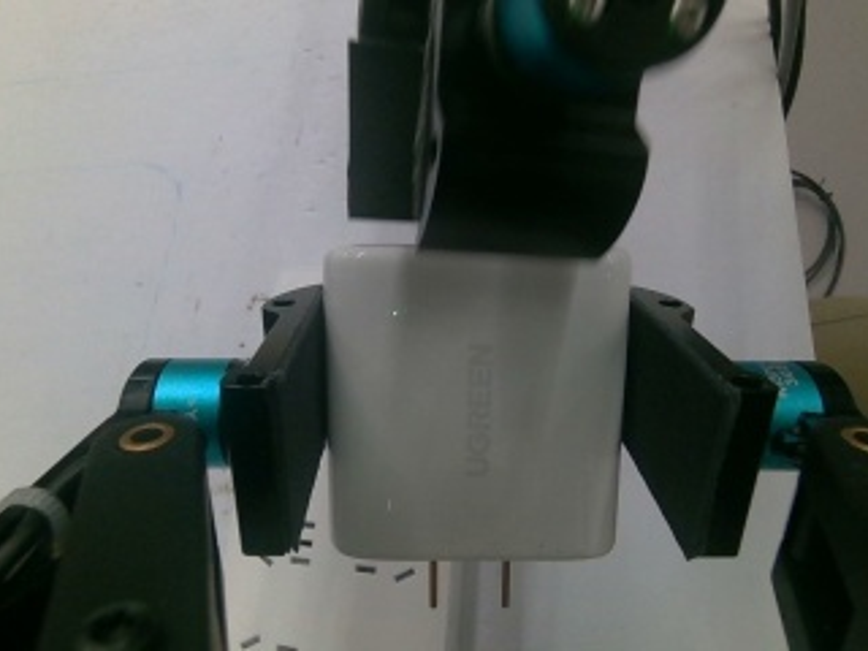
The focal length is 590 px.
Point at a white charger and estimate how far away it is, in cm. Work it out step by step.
Location: (476, 356)
Endpoints: (477, 256), (477, 557)
Size in pixels = 557 − 256 = 301 px
Actual size ≈ 4.8 cm
Depth = focal length × actual size ÷ size in pixels = 590 × 4.8 ÷ 301 = 9.4 cm
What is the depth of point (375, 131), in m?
0.134
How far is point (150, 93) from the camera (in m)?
0.356
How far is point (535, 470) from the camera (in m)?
0.090
